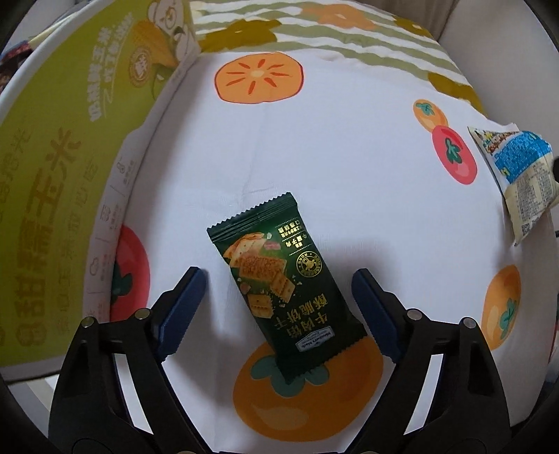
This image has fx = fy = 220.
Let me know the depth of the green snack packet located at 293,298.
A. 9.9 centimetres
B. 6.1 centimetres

A

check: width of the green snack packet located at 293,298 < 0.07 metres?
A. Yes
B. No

A

